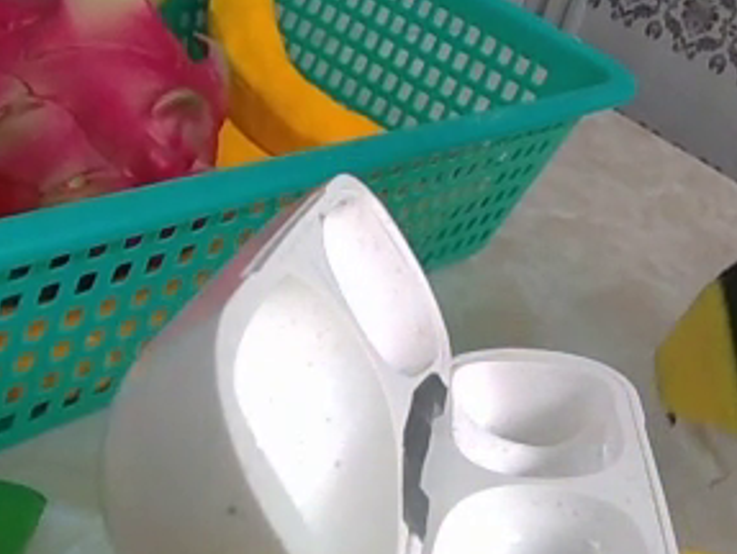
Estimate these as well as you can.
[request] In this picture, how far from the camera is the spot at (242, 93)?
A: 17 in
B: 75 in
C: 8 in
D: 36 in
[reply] A
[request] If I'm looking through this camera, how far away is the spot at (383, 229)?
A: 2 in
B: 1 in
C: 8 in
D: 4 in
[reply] D
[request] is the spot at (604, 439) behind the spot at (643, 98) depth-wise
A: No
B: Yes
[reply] A
